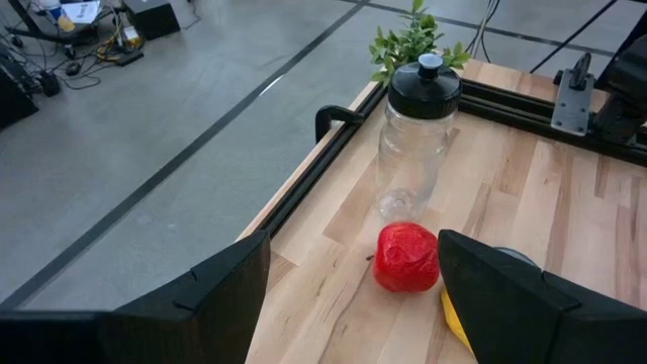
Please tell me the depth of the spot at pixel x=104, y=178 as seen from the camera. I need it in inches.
It's roughly 67.2 in from the lens.

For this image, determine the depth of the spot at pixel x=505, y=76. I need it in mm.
The depth is 647 mm.

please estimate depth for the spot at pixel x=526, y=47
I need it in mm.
Looks like 2315 mm.

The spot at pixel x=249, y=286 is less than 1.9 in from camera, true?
Nope

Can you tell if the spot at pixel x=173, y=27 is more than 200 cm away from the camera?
Yep

